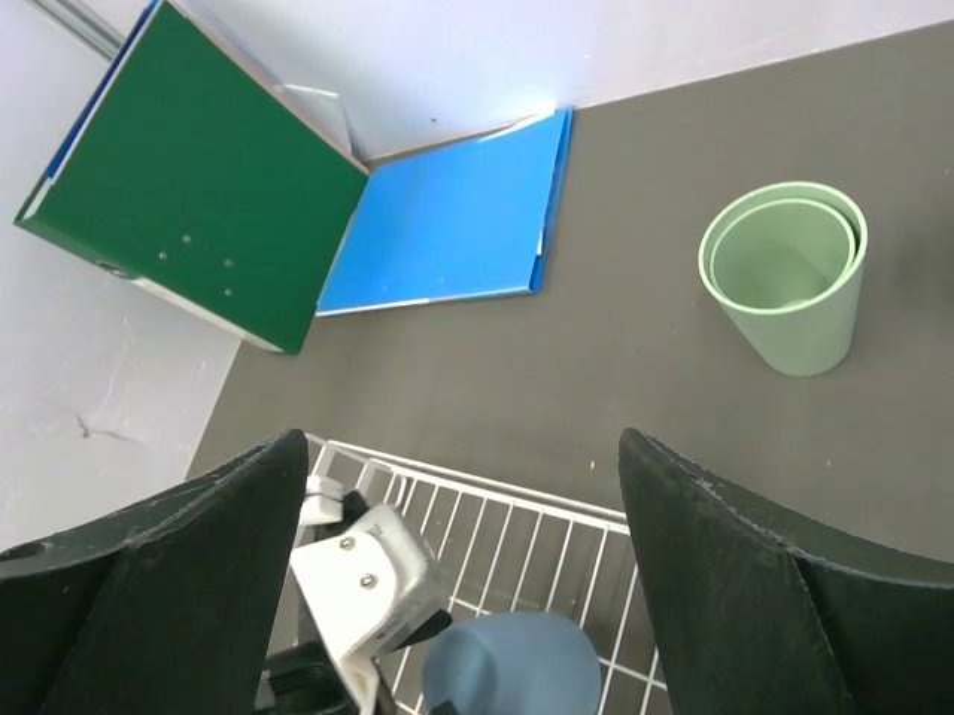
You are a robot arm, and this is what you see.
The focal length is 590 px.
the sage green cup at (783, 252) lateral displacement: right by 20.9 cm
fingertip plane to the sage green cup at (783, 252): 22.5 cm
